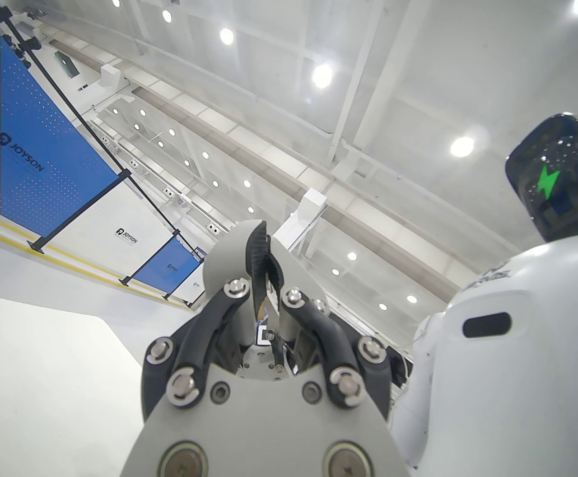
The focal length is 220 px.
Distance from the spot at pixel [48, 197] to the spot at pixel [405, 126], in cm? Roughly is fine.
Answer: 480 cm
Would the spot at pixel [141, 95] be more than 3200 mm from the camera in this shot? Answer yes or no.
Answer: yes
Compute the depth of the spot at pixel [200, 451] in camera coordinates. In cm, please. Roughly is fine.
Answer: 5 cm
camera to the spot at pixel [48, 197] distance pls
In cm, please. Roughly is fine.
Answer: 162 cm
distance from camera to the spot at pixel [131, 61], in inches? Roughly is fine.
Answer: 245 in
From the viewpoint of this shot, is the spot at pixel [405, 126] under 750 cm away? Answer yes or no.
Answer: yes
